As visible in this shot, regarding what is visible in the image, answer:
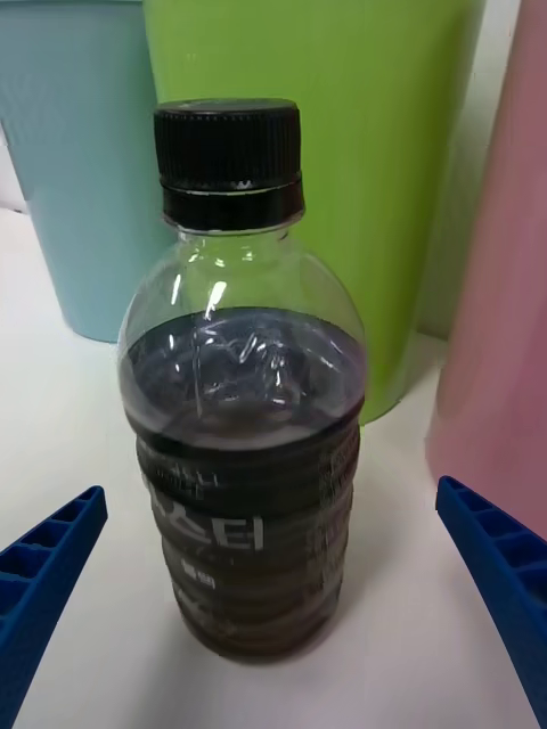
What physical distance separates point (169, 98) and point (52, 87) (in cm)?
10.8

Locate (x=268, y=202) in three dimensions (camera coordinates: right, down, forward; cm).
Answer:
(0.0, -3.5, 9.5)

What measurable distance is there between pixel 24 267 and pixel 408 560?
49.7 cm

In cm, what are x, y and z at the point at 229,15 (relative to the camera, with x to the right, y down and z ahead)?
(-1.4, -12.5, 15.7)

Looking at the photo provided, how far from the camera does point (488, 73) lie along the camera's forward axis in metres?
0.26

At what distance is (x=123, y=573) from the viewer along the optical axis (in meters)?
0.20

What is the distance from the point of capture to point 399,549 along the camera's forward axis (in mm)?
207

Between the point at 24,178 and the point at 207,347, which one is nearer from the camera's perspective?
the point at 207,347

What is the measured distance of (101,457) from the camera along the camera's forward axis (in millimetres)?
259

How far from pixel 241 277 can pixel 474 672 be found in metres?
0.17

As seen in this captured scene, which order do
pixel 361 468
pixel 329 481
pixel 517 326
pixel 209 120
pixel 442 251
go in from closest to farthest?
pixel 209 120 → pixel 329 481 → pixel 517 326 → pixel 361 468 → pixel 442 251

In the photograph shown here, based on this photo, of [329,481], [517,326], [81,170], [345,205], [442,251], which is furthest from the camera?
[442,251]

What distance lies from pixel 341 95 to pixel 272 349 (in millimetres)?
120

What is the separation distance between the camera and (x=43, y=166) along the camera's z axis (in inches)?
11.27

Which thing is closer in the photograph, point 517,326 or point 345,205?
point 517,326

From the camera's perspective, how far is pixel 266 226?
0.10 meters

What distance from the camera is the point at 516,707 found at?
0.511 feet

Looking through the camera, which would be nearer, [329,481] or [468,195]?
[329,481]

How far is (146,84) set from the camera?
0.848 ft

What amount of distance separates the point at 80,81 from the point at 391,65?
184mm

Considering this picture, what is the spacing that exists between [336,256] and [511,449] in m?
0.11

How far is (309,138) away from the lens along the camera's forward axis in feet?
0.57

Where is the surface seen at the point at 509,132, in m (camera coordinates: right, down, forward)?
(0.082, -0.081, 0.151)
